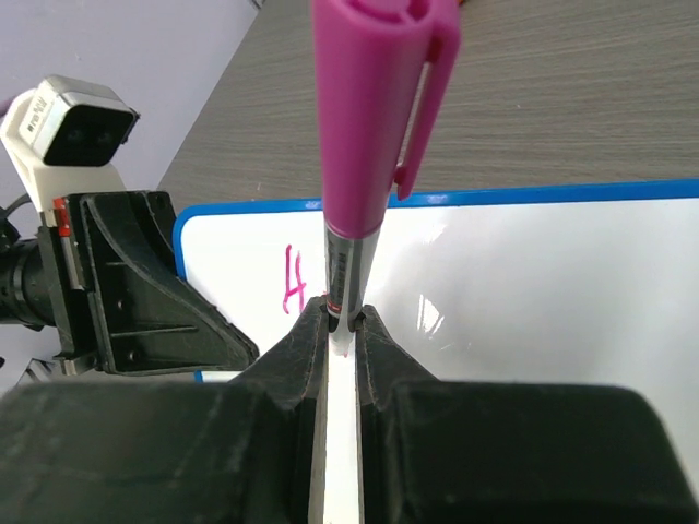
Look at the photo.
Query: Between the point at x=618, y=185 and the point at x=649, y=91, which is nearer the lens?
Result: the point at x=618, y=185
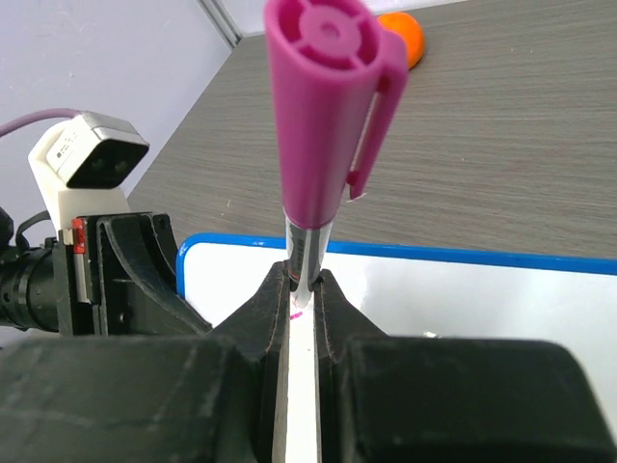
Query: Between the point at x=480, y=268 and the point at x=108, y=317, which is nearer the lens?
Result: the point at x=480, y=268
